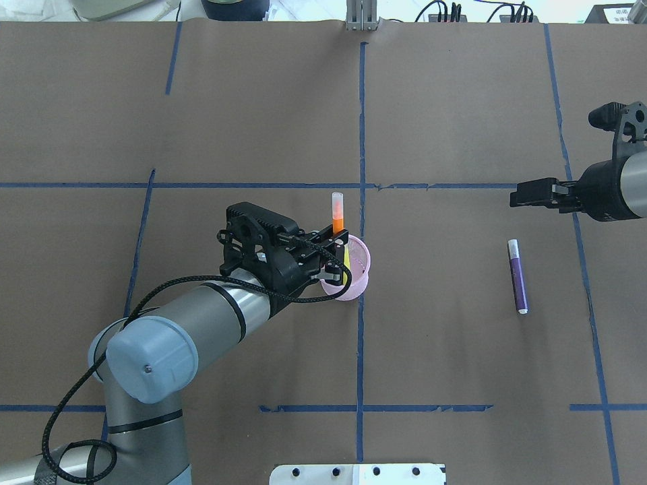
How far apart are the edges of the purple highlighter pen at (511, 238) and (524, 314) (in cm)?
13.8
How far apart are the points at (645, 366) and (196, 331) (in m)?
0.722
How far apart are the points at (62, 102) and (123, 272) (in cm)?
40.9
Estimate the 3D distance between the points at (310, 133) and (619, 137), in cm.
57.6
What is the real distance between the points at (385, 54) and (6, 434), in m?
0.968
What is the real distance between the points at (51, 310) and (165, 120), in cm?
40.8
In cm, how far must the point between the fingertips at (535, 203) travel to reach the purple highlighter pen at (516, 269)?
16.8
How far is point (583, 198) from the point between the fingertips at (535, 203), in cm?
12.9
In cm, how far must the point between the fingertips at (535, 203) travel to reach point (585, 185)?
13.3
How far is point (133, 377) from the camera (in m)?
0.427
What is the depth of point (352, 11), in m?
0.990
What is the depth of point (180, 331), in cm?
43.5
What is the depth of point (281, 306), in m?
0.543
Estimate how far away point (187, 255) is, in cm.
85.0
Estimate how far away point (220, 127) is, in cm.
94.0
